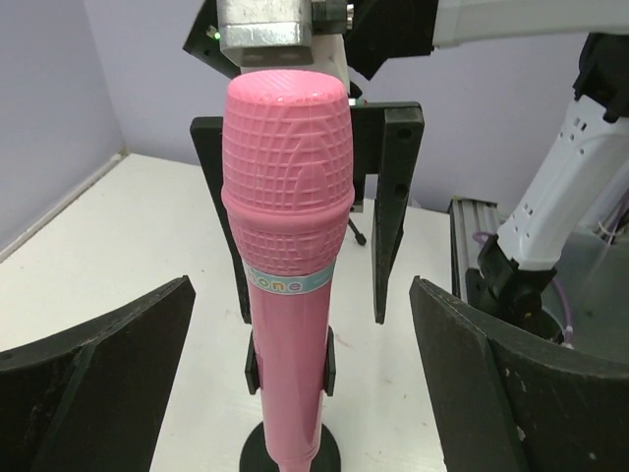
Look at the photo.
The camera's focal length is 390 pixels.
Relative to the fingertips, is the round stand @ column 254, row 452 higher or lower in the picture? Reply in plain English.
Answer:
In the picture, the round stand @ column 254, row 452 appears lower than the fingertips.
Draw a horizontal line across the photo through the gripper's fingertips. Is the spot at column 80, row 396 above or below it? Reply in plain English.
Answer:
The spot at column 80, row 396 appears below the gripper's fingertips in the photo.
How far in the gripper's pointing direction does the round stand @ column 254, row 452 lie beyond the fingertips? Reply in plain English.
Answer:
Estimated 0.8 centimeters.
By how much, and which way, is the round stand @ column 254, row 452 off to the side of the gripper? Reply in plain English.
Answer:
I'd say 6.2 centimeters to the left.
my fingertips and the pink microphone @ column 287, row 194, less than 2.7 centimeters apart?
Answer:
No.
